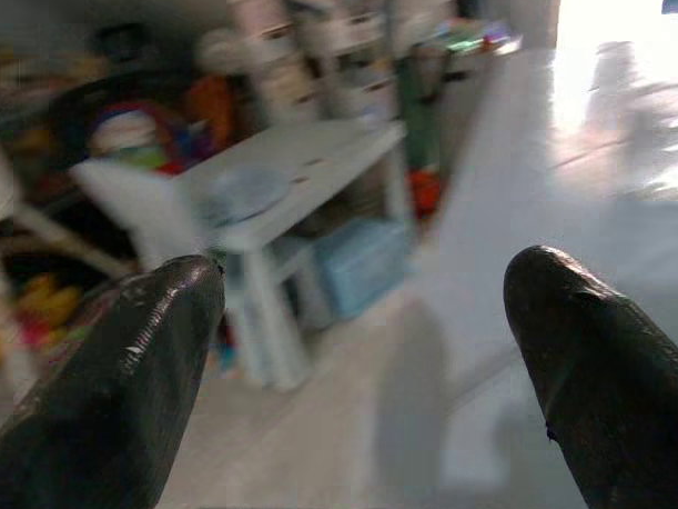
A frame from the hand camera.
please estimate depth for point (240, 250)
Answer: 92.7 centimetres
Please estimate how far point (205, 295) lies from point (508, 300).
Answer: 6.7 centimetres
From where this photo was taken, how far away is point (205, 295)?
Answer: 9.0 centimetres
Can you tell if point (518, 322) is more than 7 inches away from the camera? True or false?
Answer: false
